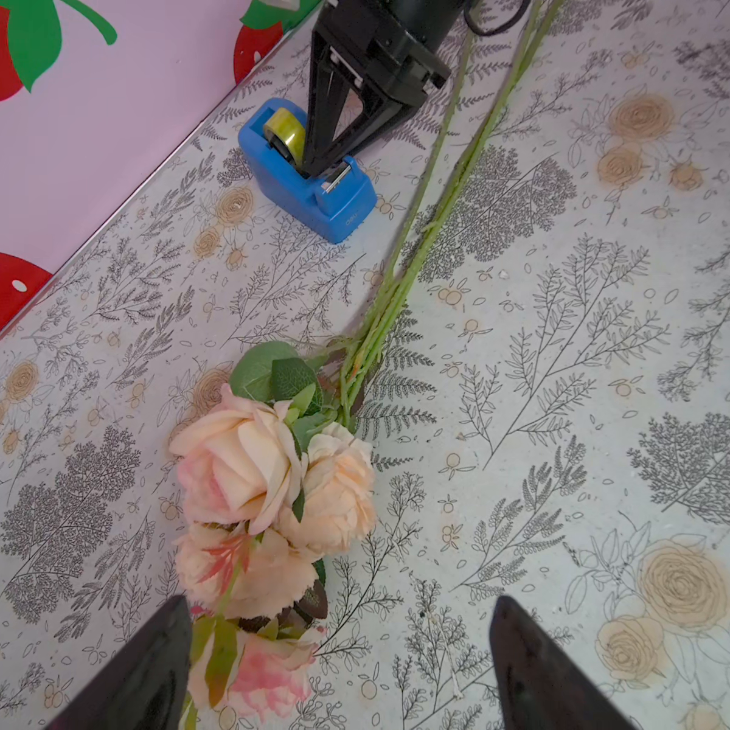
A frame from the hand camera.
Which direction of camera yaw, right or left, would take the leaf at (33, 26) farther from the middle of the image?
right
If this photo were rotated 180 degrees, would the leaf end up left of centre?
no
